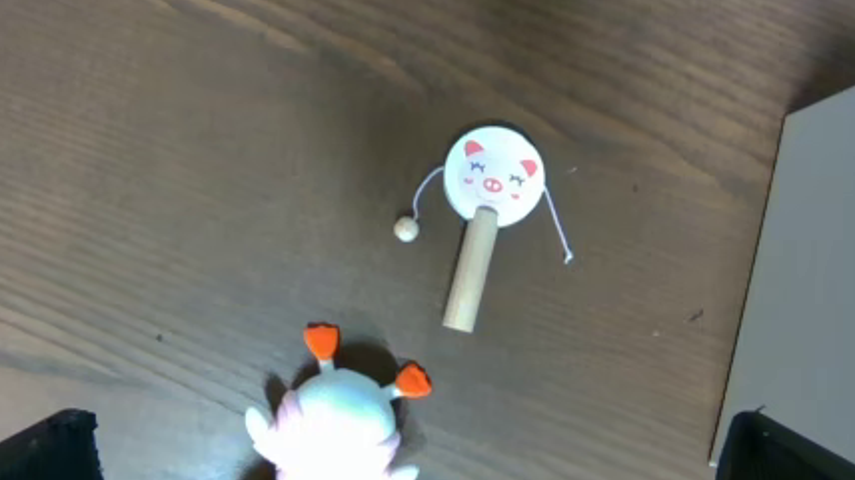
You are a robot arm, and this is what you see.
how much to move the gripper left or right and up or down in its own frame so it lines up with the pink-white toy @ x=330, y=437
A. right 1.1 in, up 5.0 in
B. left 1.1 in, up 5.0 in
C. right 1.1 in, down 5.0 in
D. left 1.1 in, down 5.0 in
D. left 1.1 in, down 5.0 in
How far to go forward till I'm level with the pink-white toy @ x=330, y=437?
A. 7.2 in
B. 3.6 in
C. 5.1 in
C. 5.1 in
